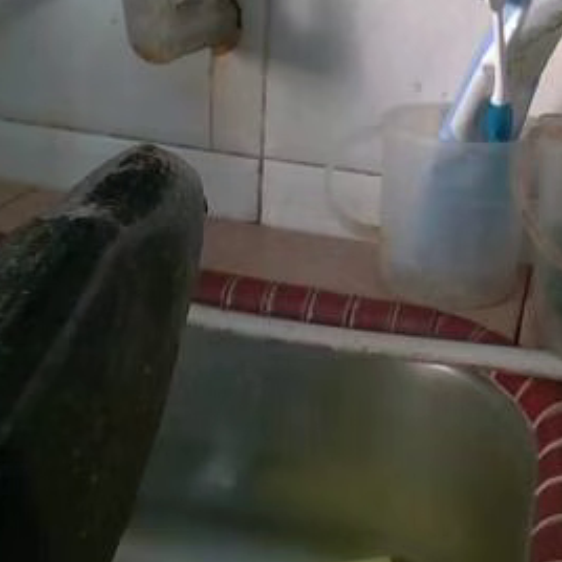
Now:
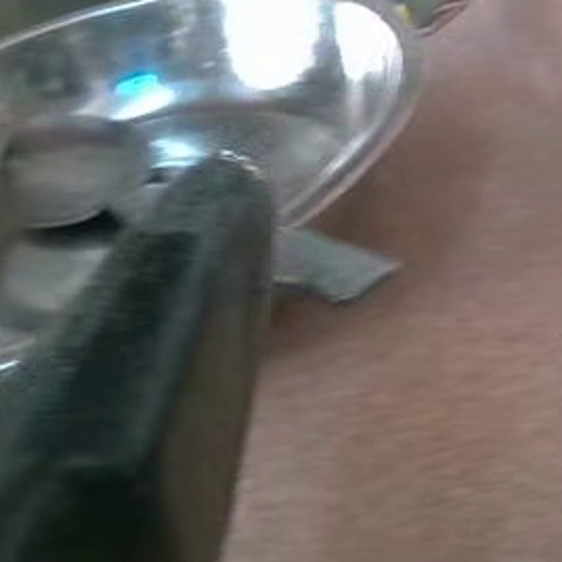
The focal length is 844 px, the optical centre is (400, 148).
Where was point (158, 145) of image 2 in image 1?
out of view
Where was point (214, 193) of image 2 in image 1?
on the gripper
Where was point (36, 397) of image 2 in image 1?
on the gripper
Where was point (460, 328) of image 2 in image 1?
out of view
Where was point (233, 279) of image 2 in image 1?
on the gripper
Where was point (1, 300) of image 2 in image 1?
out of view
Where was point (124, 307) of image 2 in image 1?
on the gripper
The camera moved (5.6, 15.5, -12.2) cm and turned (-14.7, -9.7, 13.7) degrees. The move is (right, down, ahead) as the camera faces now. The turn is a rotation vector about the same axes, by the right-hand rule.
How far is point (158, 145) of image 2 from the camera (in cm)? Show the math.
Match in image 1: out of view, so can't triangulate
Depth ≈ 20.9 cm
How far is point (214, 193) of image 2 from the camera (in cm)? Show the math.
Match in image 1: it moves with the camera, so can't triangulate
Depth ≈ 9.2 cm
